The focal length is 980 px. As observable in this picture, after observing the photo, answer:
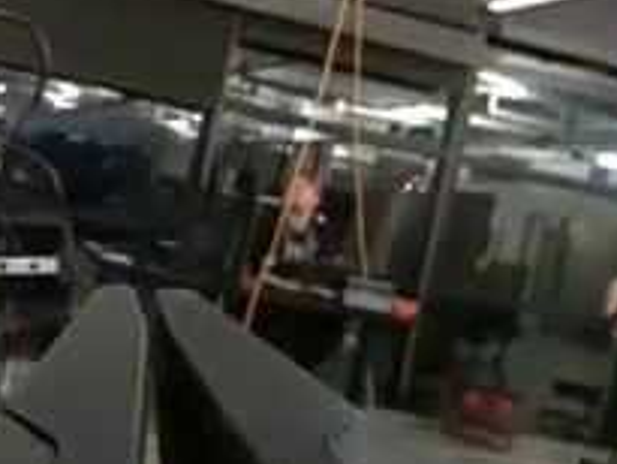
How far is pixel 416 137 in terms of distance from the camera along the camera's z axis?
5.032 meters

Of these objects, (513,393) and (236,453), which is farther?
(513,393)

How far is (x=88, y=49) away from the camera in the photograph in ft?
14.798

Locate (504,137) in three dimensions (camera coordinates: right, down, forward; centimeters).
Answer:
(91.6, -47.2, 515.1)

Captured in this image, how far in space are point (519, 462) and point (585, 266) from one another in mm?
1066

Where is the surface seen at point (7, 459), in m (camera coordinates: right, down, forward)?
(-0.021, 0.016, 0.067)

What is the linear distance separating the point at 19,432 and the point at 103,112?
14.739 feet

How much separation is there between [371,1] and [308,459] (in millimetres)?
5071

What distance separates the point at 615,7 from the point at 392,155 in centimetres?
136.3

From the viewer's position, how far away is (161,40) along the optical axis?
4.626 m

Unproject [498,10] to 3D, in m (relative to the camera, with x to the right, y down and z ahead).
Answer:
(0.899, -1.099, 5.148)

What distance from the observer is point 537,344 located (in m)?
5.134

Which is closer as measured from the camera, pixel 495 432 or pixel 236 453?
pixel 236 453

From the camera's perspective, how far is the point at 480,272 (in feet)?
16.659

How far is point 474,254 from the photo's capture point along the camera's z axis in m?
5.076

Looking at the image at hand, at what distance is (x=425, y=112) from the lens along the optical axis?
5047 mm

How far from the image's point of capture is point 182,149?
179.38 inches

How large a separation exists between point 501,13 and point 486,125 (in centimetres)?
56.3

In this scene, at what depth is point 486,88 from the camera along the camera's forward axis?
16.846ft

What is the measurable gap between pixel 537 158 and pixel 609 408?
1.237m
